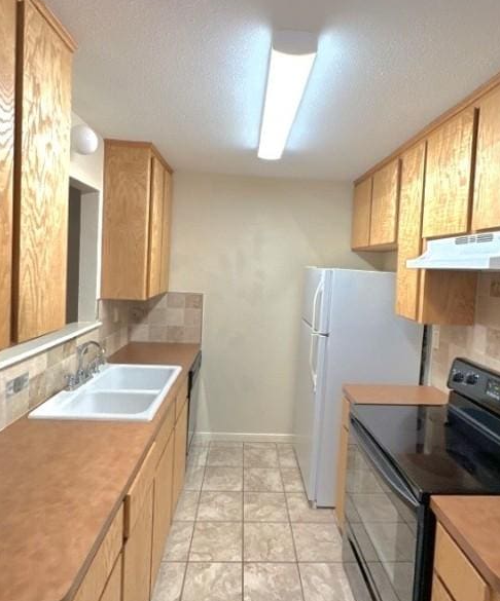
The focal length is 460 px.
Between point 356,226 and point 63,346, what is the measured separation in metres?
2.47

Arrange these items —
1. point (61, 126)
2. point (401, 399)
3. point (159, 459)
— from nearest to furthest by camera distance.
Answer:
point (61, 126) → point (159, 459) → point (401, 399)

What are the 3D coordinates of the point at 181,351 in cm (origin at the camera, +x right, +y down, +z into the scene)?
(-52, 40, 350)

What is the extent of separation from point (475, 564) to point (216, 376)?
3.02 metres

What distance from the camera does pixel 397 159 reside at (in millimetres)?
2824

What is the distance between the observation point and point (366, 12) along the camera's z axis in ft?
4.46

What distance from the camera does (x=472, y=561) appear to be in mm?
1096

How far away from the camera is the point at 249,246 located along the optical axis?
12.9ft

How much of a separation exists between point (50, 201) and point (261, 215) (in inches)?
103

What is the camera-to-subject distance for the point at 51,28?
57.3 inches

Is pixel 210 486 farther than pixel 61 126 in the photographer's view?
Yes

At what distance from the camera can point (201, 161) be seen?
3.44 metres

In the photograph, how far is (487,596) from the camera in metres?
1.02

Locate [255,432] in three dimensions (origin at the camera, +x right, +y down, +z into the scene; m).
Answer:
(0.05, 1.18, 4.01)

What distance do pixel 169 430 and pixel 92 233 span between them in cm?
139

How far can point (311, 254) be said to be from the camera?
155 inches

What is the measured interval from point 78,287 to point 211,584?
1.87m

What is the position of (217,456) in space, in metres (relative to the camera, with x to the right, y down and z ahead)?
(-0.27, 1.29, 3.71)

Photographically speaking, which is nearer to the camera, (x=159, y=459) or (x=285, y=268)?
(x=159, y=459)

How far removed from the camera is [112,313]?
335 cm

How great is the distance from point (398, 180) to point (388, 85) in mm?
1010

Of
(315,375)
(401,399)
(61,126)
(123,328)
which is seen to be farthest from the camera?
(123,328)

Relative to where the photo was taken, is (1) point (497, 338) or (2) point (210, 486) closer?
(1) point (497, 338)
